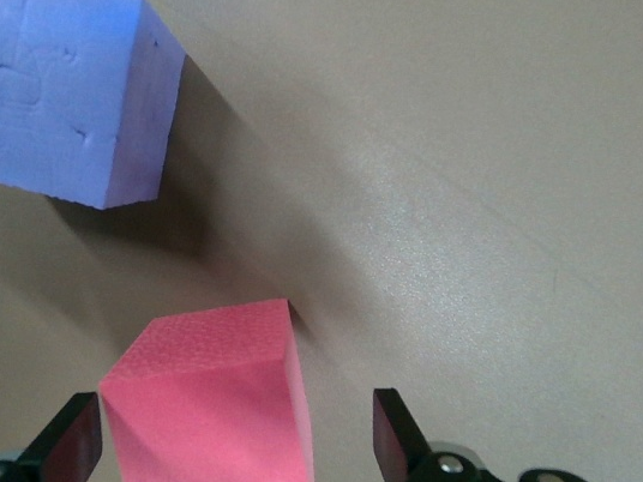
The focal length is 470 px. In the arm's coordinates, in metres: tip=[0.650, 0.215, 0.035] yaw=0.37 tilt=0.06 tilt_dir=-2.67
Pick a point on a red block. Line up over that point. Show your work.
Red block: at (212, 416)
Spot straight below the gripper: (238, 396)
Error right in the picture ≈ -0.003 m
Error up in the picture ≈ 0.009 m, after correcting for the viewing angle (in raw pixels, the point is below the landing spot)
Picture right, in the arm's axes = (cos(yaw), sin(yaw)) = (cos(0.37), sin(0.37)) = (0.932, 0.362)
Picture up, in the arm's axes = (-sin(yaw), cos(yaw)) = (-0.362, 0.932)
Move = error right × picture right + error up × picture up = -0.003 × (0.932, 0.362) + 0.009 × (-0.362, 0.932) = (-0.006, 0.007) m
Target = tip + move = (0.650, 0.215) + (-0.006, 0.007) = (0.644, 0.222) m
Length of the move = √((-0.006)² + 0.007²) = 0.009 m
Already lined up (within 0.02 m)? 0.009 < 0.02, so yes
